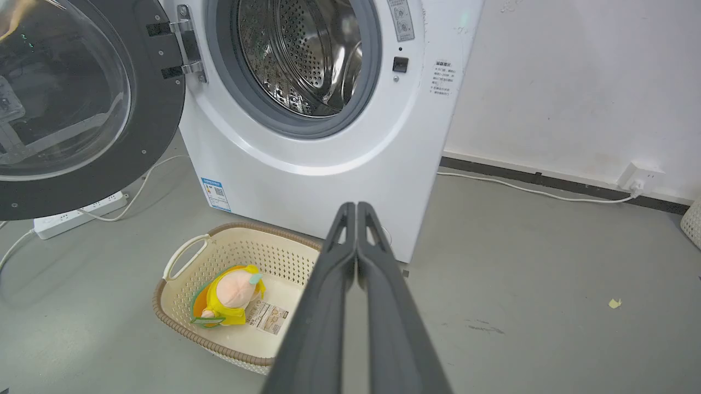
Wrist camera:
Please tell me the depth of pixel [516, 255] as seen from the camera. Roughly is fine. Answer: 0.73 metres
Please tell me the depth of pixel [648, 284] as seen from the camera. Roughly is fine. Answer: 0.66 metres
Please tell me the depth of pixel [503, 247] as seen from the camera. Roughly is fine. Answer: 0.76 metres
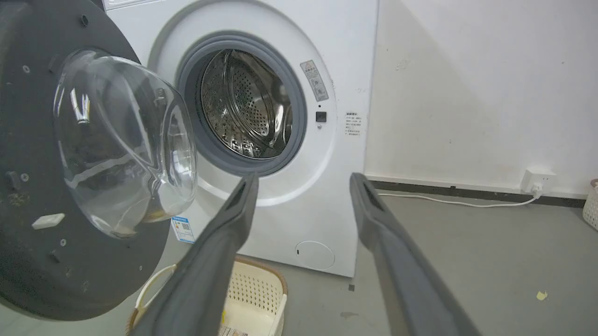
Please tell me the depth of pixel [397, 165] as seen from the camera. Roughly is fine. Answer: 1.01 metres
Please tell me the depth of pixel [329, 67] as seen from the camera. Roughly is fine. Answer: 0.41 metres
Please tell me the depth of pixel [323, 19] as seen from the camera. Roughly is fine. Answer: 0.38 metres
